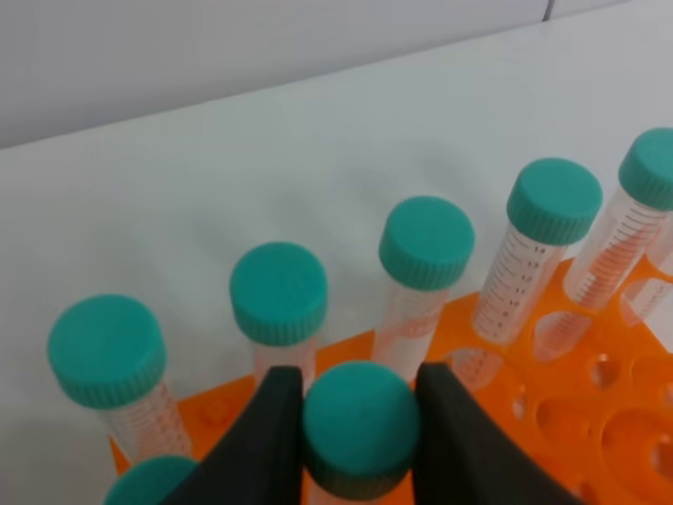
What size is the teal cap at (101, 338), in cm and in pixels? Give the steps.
True span ≈ 2.2 cm
Endpoints: (90, 297), (121, 405)
Span in pixels = √((121 - 90)² + (405 - 297)²) = 112 px
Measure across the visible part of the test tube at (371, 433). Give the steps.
True span ≈ 1.9 cm
Endpoints: (303, 433), (419, 433)
Span in pixels = 419 - 303 = 116 px
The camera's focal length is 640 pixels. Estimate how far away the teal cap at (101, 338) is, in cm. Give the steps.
Depth = focal length · true span / span in pixels = 640 · 2.2 / 112 = 12.6 cm
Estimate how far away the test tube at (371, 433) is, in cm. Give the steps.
Depth = focal length · true span / span in pixels = 640 · 1.9 / 116 = 10.5 cm
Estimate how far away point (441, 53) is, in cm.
39.6
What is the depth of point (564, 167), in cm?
16.2
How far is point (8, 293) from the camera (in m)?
0.26
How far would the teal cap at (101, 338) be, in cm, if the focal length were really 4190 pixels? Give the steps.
Depth = focal length · true span / span in pixels = 4190 · 2.2 / 112 = 82.3 cm
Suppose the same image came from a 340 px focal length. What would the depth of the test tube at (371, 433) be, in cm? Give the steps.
Depth = focal length · true span / span in pixels = 340 · 1.9 / 116 = 5.6 cm
